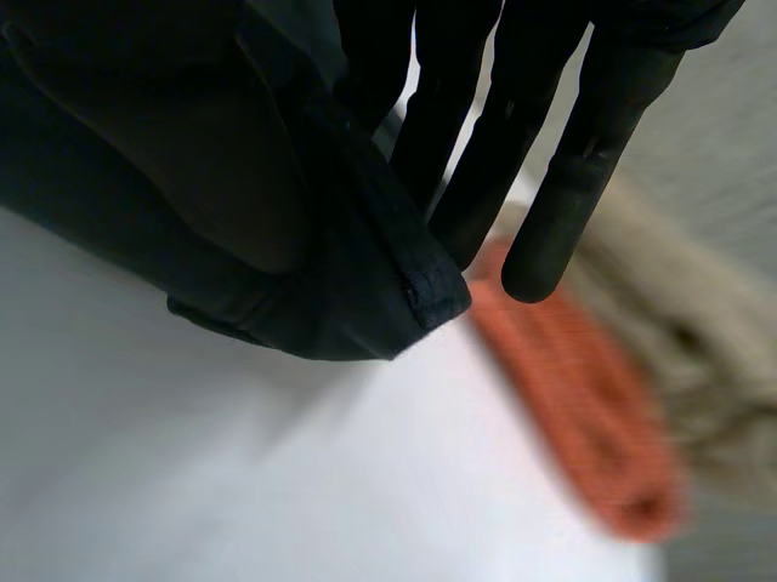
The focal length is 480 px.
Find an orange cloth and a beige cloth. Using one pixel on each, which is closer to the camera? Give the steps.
Orange cloth: at (591, 406), depth ≈ 26.6 cm
Beige cloth: at (695, 318), depth ≈ 23.0 cm
Compare the depths: 23.0 < 26.6
Closer to the camera: beige cloth
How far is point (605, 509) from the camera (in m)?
0.272
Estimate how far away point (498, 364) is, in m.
0.300
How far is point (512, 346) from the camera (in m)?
0.274
